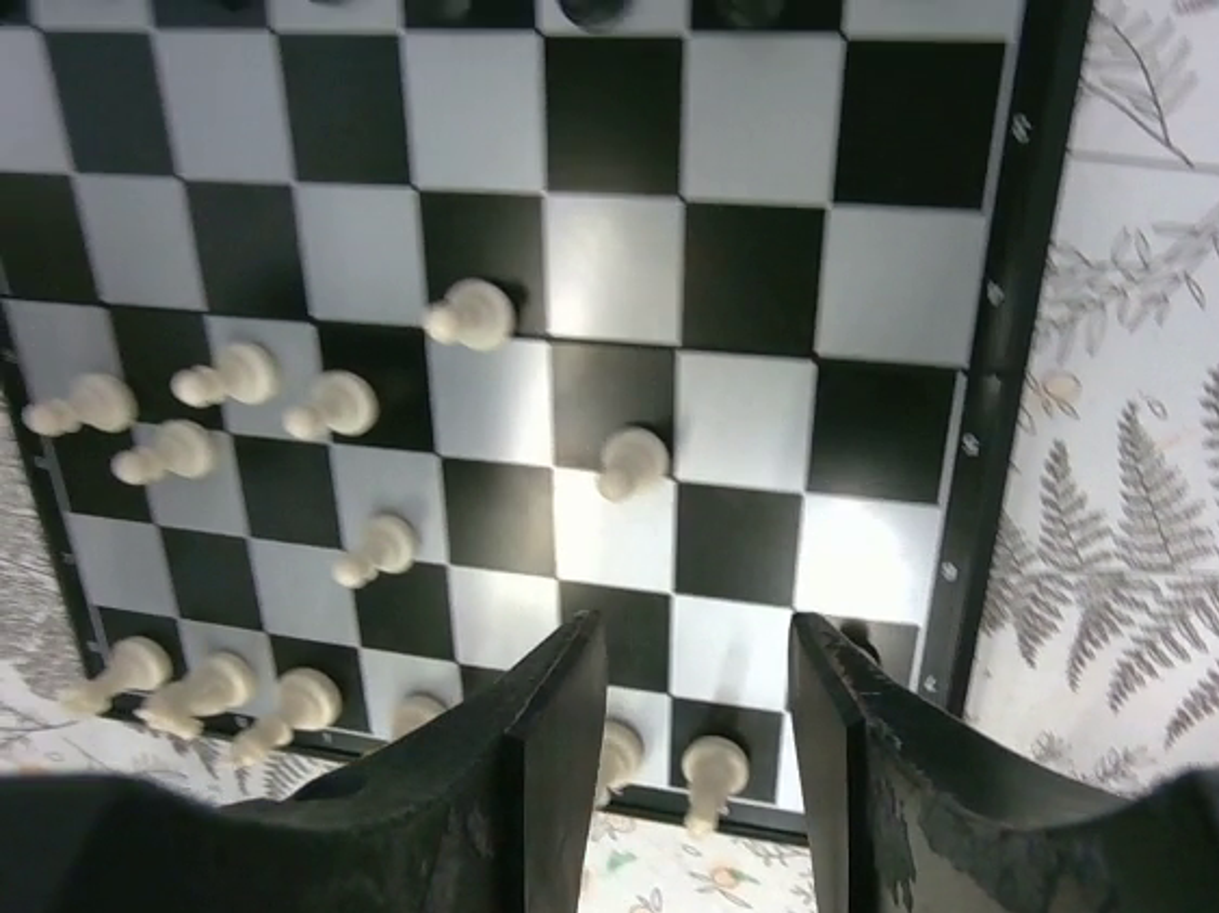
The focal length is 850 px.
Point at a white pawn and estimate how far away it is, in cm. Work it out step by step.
Pixel: (386, 550)
Edge pixels: (353, 587), (405, 523)
Span in the image = sqrt((405 - 353)**2 + (587 - 523)**2) = 82 px
Actual span ~ 2.3 cm
Distance = focal length * actual span / span in the image = 850 * 2.3 / 82 = 23.8 cm
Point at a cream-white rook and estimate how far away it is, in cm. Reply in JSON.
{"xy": [98, 401], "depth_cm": 22.8}
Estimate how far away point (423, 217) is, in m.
0.197
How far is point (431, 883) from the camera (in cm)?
5.7
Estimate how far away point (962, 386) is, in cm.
18.7
